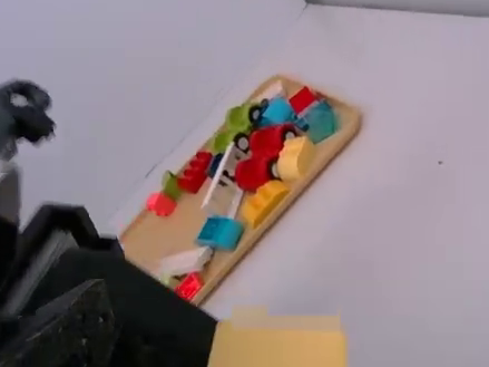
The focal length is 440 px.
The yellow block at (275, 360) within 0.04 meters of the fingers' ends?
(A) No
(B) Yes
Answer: B
